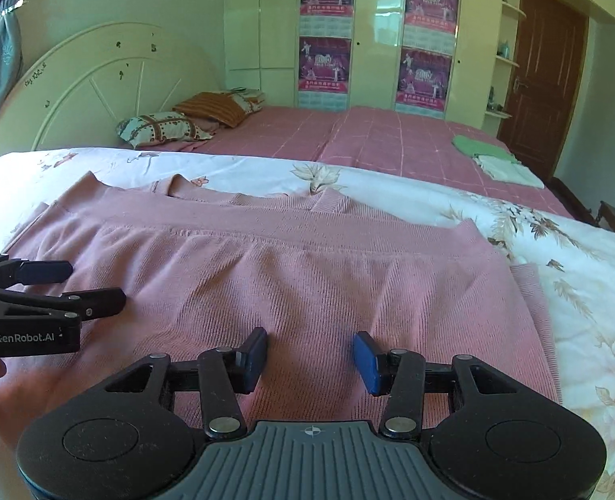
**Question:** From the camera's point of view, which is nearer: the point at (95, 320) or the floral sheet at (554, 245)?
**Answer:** the point at (95, 320)

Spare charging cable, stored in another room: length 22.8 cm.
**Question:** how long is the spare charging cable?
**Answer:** 22.8 cm

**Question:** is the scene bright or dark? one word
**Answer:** bright

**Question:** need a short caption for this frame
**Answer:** Pink garment laid out before gripper

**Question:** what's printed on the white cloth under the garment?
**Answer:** flowers and leaves

